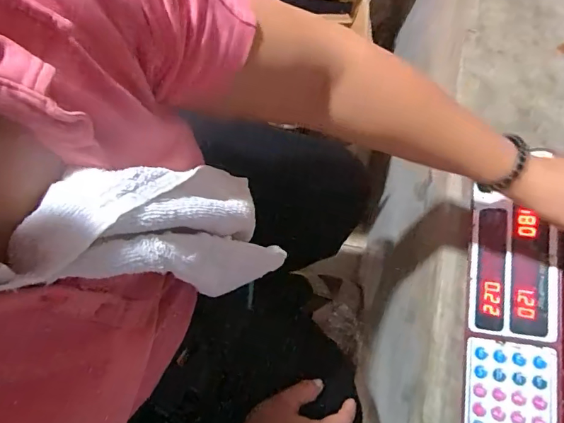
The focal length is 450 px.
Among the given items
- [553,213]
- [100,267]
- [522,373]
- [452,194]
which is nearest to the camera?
[100,267]

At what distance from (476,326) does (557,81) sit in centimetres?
35.5

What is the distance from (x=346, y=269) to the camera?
0.987 metres

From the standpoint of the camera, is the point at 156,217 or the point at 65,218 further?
the point at 156,217

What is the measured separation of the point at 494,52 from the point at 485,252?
11.53 inches

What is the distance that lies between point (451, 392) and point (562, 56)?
474 mm

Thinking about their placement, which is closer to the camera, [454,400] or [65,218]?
[65,218]

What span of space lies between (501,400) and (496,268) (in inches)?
5.41

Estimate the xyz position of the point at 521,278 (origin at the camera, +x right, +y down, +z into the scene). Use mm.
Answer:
(257, 72, 496)

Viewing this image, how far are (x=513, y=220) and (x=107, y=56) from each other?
46.4 centimetres

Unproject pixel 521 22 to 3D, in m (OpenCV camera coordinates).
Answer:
(0.334, -0.264, 0.645)

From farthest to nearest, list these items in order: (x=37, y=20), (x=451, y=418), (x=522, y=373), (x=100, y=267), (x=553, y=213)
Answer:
(x=451, y=418)
(x=522, y=373)
(x=553, y=213)
(x=100, y=267)
(x=37, y=20)

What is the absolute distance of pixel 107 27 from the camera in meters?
0.201

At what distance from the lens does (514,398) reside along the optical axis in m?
0.466

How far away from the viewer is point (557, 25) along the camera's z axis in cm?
64.3

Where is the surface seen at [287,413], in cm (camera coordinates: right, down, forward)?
(0.5, 20.6, 45.6)

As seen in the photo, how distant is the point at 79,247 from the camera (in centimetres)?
18.8

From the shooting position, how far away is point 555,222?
0.395 meters

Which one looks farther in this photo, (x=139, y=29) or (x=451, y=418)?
(x=451, y=418)

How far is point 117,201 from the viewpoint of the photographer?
20.1 centimetres

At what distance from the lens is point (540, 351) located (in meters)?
0.464

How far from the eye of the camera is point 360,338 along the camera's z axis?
0.849 metres

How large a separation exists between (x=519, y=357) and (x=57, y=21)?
501mm
